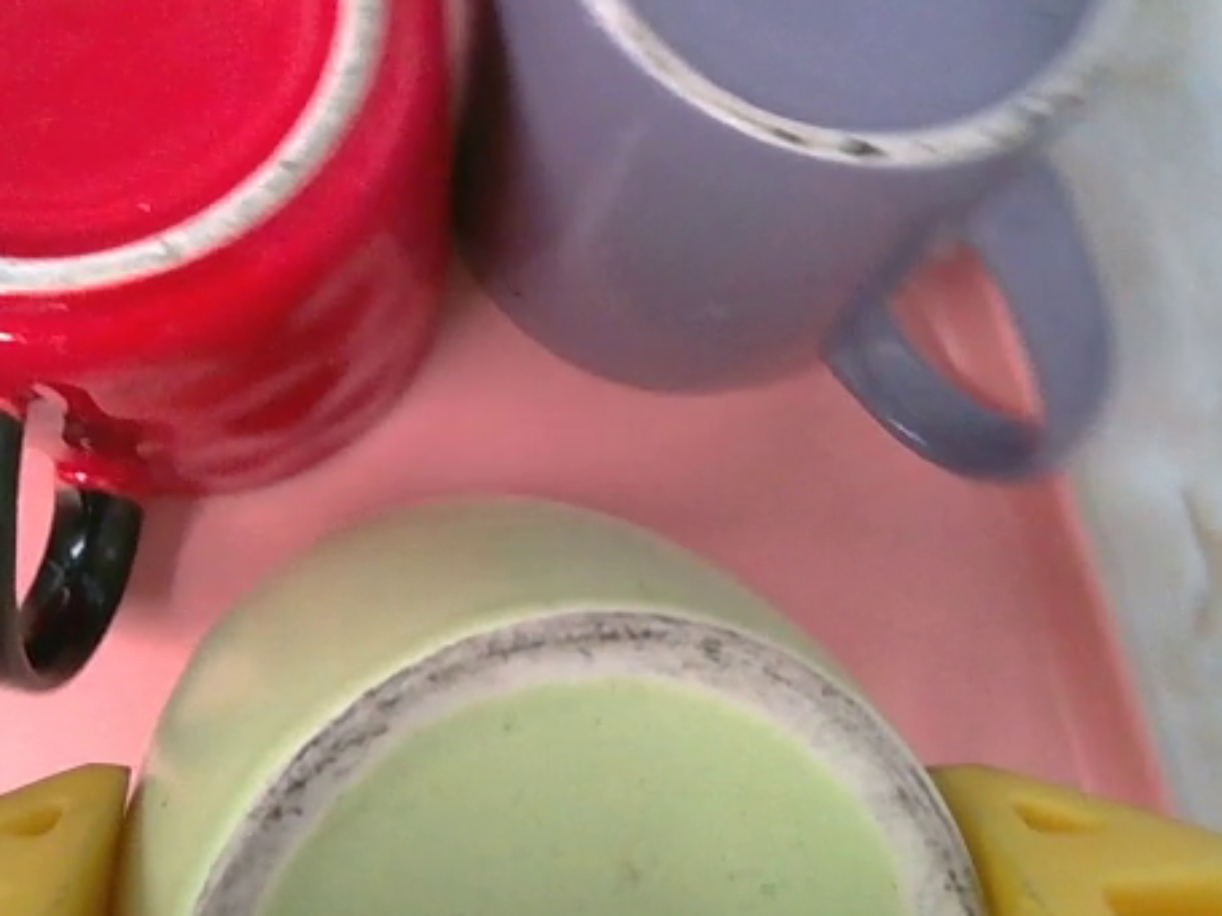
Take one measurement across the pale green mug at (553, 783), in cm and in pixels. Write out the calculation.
Physical span ≈ 5.8 cm
Endpoints: (143, 783), (933, 783)
Apparent span = 933 - 143 = 790 px
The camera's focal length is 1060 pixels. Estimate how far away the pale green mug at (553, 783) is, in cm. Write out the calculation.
Distance from the camera = focal length · physical span / apparent span = 1060 · 5.8 / 790 = 7.8 cm
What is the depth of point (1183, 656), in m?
0.201
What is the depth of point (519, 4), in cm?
12.2
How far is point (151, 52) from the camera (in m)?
0.109
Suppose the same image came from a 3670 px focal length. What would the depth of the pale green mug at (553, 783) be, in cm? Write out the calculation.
Distance from the camera = focal length · physical span / apparent span = 3670 · 5.8 / 790 = 26.9 cm
